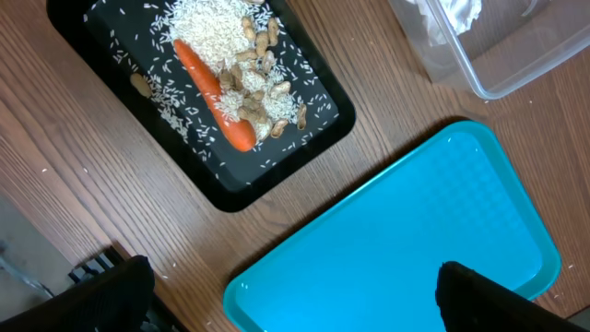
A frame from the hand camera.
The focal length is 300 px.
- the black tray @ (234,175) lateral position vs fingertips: 0.074 m to the left.
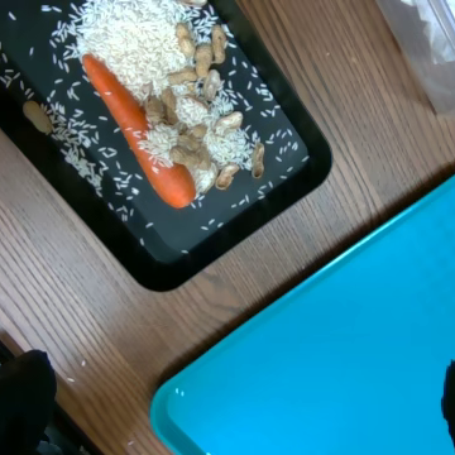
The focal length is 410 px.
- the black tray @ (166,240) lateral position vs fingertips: 0.074 m to the left.
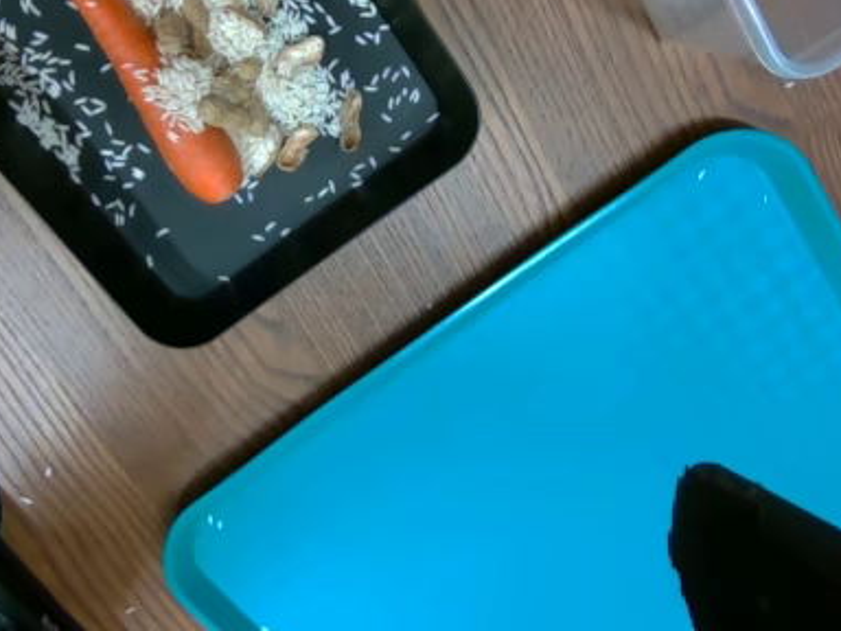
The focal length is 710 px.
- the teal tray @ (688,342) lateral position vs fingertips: 0.198 m to the right.
